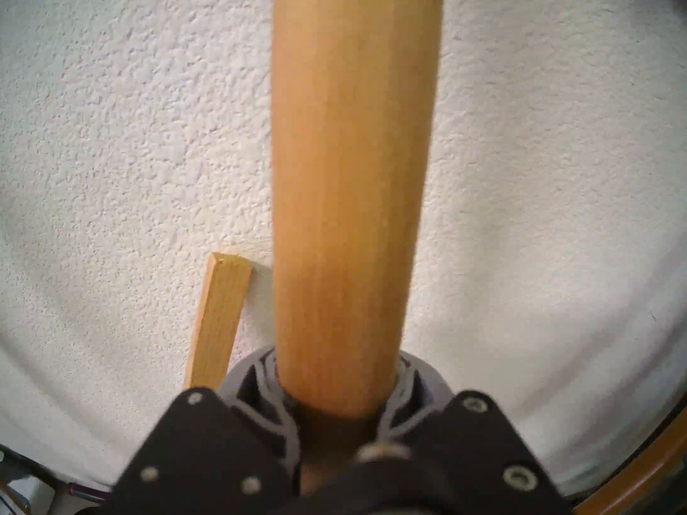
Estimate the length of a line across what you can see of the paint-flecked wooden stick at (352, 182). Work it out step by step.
Physical size ≈ 3.1 cm
Opposite edges: (273, 180), (422, 185)
Apparent size = √((422 − 273)² + (185 − 180)²) = 149 px
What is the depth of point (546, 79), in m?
0.115
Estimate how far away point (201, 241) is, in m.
0.167
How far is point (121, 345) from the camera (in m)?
0.224
